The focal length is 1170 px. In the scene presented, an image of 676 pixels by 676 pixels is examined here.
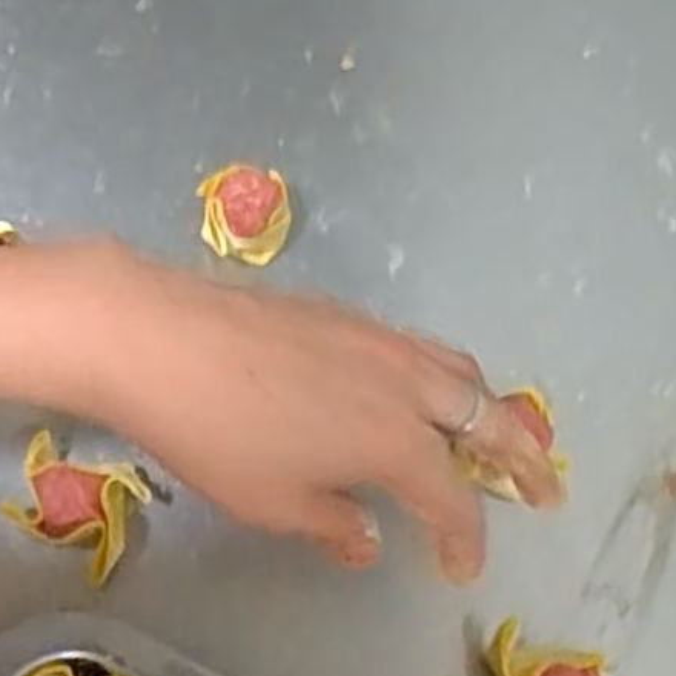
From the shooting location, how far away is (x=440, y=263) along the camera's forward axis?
0.488 meters

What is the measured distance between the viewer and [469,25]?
0.521 m

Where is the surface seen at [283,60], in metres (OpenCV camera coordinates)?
(-0.024, -0.121, 0.501)

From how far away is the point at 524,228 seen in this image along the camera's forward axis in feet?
1.630

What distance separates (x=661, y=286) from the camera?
49.5cm

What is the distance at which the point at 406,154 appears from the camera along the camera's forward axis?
504mm

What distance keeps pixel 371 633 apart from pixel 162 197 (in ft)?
0.618

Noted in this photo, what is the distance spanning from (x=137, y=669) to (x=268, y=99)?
0.771ft

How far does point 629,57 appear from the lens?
52.8cm

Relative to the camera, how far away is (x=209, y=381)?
312mm

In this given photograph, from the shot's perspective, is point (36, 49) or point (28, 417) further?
point (36, 49)

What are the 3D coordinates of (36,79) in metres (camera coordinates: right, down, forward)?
(-0.129, -0.110, 0.485)

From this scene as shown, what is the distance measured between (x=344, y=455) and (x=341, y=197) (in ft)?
0.623

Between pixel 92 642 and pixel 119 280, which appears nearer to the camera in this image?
pixel 119 280

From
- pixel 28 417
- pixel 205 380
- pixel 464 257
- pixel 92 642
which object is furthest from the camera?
pixel 464 257

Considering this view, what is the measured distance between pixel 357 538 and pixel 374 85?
0.219 meters

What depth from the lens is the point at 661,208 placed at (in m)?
0.507

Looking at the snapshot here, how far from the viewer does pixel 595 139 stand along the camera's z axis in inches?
20.18

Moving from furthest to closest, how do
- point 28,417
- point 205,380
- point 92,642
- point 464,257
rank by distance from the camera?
point 464,257 > point 28,417 > point 92,642 > point 205,380

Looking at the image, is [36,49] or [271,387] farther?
[36,49]

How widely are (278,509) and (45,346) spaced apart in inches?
3.25

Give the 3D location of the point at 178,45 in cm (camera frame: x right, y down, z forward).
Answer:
(-6.9, -12.7, 49.8)

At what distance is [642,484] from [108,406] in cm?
24.0
